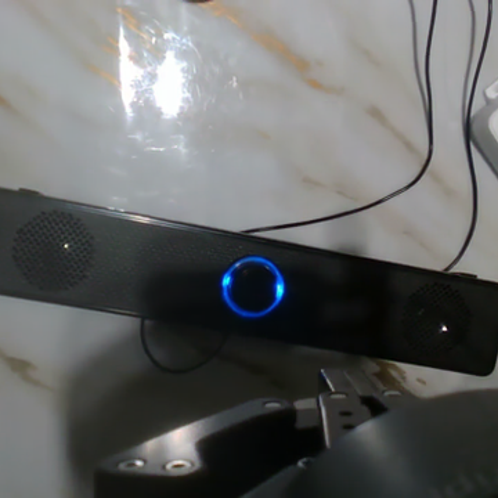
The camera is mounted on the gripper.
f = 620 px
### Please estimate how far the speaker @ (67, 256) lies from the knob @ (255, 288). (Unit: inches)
4.3in

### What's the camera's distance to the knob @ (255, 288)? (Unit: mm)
It's about 364mm away.

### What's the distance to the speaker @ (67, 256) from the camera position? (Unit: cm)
The speaker @ (67, 256) sits about 35.0cm away.

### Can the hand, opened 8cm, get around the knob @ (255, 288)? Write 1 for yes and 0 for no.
1

